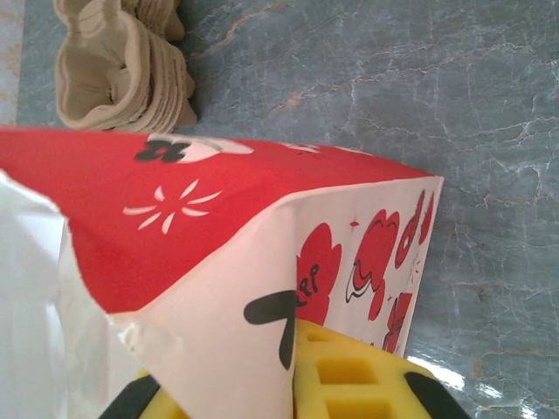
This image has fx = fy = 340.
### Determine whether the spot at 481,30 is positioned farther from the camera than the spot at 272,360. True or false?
true

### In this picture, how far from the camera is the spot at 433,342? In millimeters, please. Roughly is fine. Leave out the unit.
283

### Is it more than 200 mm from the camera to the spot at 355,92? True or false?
true

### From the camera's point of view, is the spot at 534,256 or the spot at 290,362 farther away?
spot at 534,256

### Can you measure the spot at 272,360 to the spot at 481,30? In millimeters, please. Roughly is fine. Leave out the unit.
300

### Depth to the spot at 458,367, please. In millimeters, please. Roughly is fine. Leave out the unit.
274

